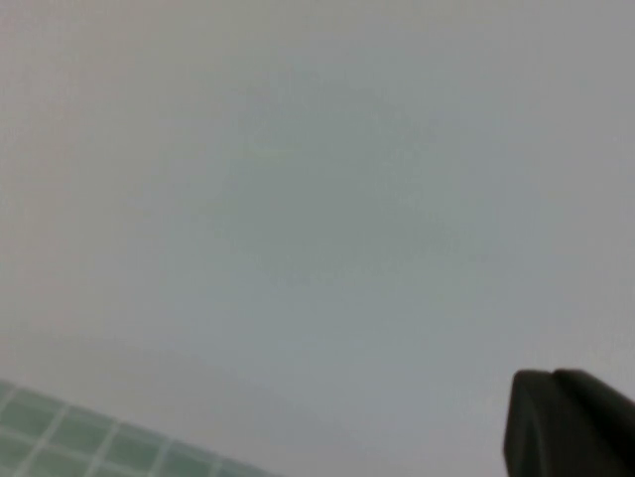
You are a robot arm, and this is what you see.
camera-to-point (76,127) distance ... 47 cm
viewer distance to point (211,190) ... 48 cm
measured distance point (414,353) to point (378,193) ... 15 cm
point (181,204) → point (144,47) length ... 12 cm
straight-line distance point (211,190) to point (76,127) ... 11 cm
